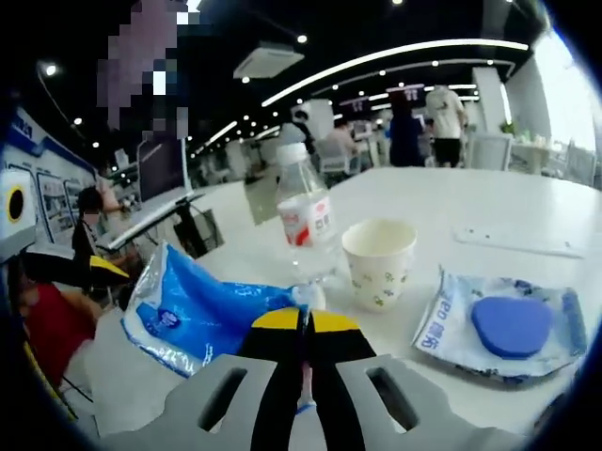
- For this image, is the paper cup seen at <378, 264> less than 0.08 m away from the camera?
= no
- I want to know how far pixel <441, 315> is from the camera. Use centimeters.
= 13.3
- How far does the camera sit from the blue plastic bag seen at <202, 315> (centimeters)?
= 10.6
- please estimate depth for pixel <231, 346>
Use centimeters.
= 10.2
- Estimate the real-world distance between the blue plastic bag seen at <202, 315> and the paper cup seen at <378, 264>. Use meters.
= 0.136
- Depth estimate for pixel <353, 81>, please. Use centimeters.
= 406.3
